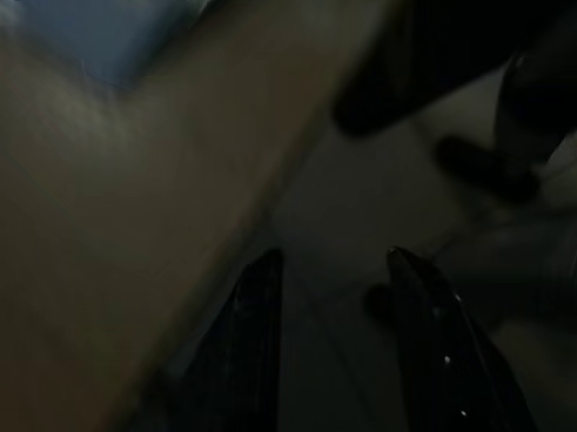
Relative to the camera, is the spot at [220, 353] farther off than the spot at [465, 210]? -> no
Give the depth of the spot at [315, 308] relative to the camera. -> around 75.9 cm
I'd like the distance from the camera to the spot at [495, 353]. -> around 7.7 cm
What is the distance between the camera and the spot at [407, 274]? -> around 9.7 cm
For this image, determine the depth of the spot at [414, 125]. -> around 87.1 cm
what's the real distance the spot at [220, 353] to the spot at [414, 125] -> around 85.1 cm
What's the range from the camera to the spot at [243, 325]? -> around 8.5 cm
